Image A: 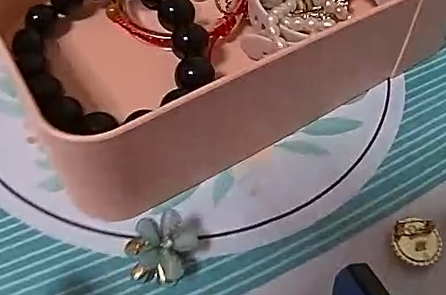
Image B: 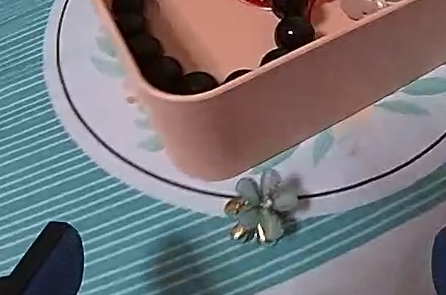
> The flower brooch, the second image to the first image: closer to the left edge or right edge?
Left edge.
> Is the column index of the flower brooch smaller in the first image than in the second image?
Yes.
